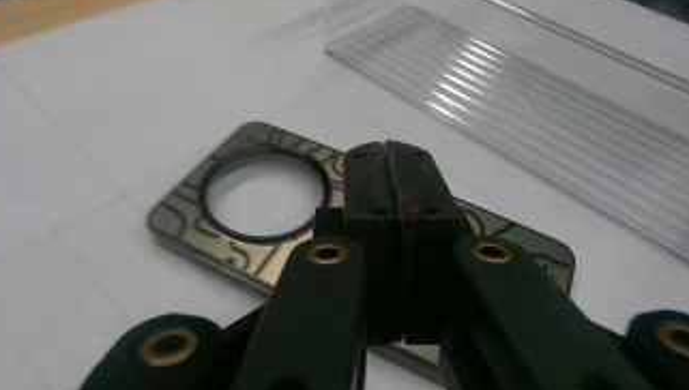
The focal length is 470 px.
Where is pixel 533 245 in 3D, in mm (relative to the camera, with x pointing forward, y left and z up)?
(190, -78, -21)

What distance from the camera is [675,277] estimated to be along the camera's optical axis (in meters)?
0.199

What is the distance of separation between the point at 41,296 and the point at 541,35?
337mm

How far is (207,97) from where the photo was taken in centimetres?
26.1

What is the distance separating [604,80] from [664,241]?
0.430 ft

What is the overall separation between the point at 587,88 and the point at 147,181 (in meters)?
0.262

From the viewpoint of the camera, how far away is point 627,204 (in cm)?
22.5

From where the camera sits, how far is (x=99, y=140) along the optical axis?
0.233 metres

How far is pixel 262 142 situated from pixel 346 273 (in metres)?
0.161

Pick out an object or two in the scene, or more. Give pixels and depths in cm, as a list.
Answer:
- phone case [258, 213]: 20.8 cm

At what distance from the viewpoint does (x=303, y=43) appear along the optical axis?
304 millimetres

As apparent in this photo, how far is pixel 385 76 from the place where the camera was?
283 millimetres

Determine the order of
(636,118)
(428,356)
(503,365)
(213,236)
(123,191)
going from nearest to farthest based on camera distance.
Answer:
(503,365) < (428,356) < (213,236) < (123,191) < (636,118)

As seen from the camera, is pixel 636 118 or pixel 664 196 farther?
pixel 636 118

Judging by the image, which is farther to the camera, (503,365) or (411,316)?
(411,316)

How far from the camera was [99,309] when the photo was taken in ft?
0.567

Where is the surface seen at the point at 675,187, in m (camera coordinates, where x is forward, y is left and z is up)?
(0.235, -0.172, 0.004)

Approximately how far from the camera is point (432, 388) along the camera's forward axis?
16.0 centimetres
